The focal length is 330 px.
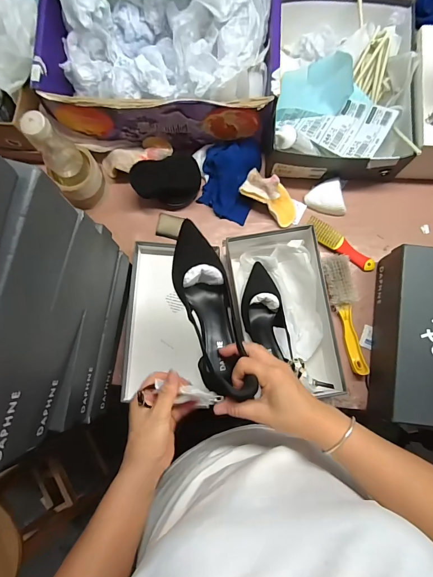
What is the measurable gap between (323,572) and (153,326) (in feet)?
1.607

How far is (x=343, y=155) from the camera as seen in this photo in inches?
26.08

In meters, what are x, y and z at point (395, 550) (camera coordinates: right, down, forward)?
(0.125, 0.183, 0.213)

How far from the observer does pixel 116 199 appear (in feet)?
2.278

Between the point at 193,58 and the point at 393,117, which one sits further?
the point at 393,117

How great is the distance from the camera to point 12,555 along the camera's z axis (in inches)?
25.15

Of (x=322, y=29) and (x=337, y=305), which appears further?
(x=322, y=29)

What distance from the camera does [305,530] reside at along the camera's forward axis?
0.781 ft

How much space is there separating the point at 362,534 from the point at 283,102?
756 millimetres

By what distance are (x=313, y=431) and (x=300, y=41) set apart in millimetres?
746

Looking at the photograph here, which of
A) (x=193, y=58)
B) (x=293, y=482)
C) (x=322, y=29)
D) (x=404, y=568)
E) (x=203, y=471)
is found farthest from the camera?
(x=322, y=29)

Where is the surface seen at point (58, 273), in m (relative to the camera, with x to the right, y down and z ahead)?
(-0.179, -0.014, 0.376)

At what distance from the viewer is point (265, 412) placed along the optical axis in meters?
0.363

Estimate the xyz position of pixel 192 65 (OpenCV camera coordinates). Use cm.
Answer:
(-3.9, -34.6, 56.1)

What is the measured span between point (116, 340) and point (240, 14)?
22.36 inches

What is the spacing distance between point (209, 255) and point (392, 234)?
43.7 centimetres

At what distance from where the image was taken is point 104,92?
61.4 centimetres

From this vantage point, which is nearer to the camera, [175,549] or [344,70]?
[175,549]

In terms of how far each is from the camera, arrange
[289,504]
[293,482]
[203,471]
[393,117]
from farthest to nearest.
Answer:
[393,117], [203,471], [293,482], [289,504]

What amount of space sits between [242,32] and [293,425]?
59.0cm

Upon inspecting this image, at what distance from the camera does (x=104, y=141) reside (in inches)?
27.13

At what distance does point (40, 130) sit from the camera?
52.4 cm

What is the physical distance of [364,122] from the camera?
0.651 metres
